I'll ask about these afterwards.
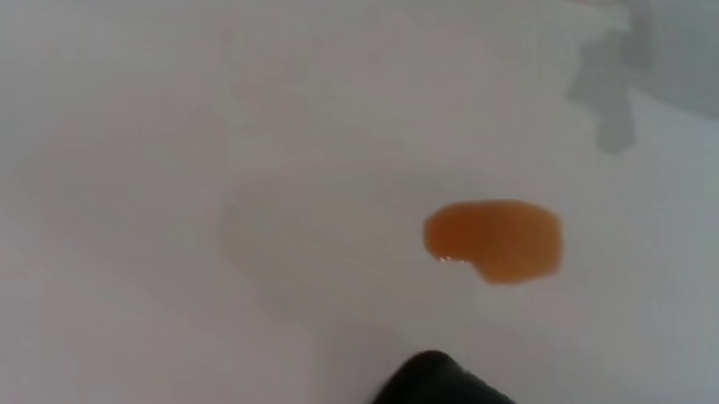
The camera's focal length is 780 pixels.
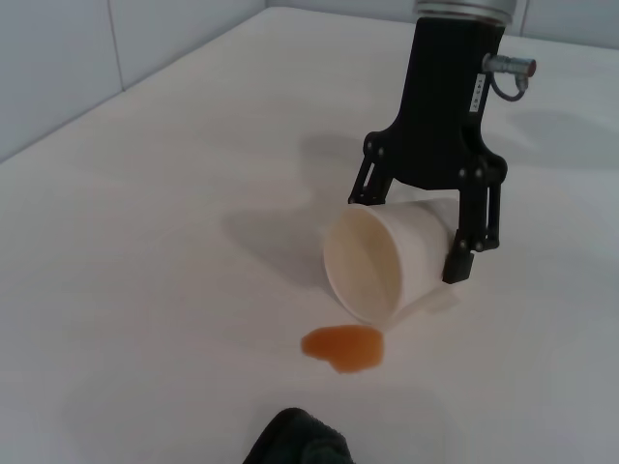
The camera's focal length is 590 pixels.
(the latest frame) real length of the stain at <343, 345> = 0.048 m.
